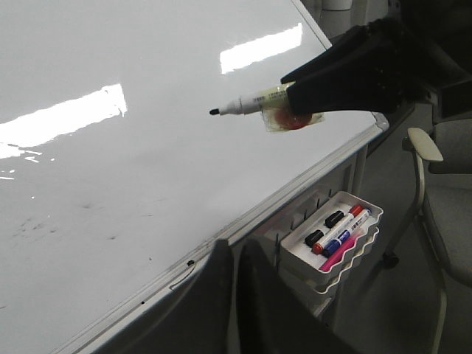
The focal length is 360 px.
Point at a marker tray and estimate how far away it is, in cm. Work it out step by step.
Location: (297, 258)
Edge pixels: (311, 215), (350, 260)
Apparent size = √((350 − 311)² + (260 − 215)²) = 60 px
True size ≈ 9.6 cm
Depth = focal length × true size ÷ apparent size = 360 × 9.6 ÷ 60 = 57.6 cm
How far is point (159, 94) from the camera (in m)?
0.390
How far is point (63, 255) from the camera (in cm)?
28.4
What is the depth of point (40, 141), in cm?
30.8
